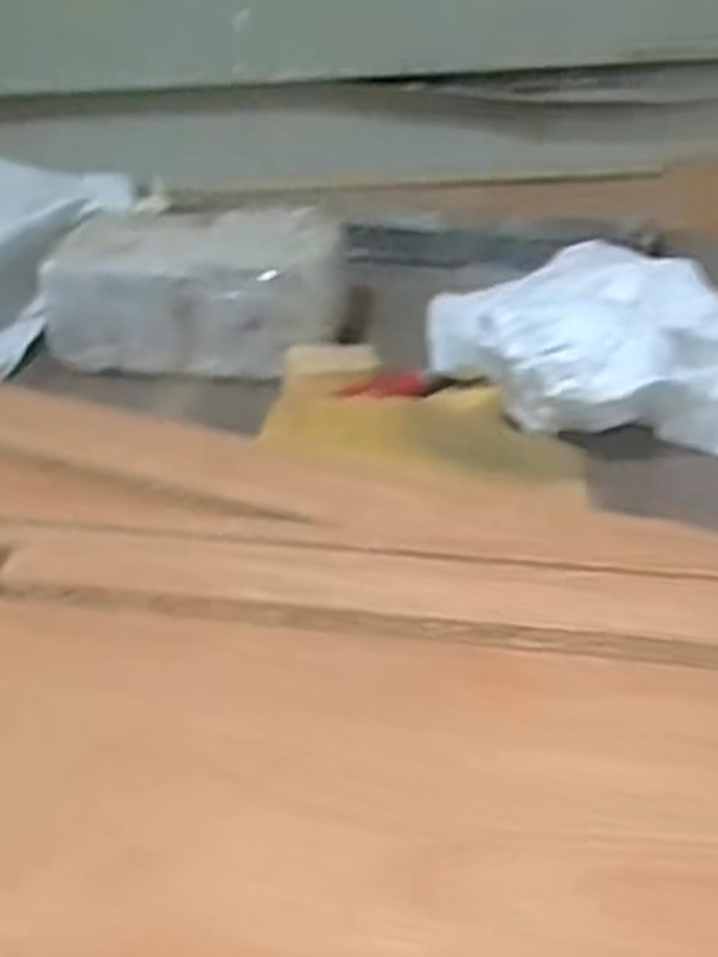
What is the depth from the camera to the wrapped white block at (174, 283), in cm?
91.7
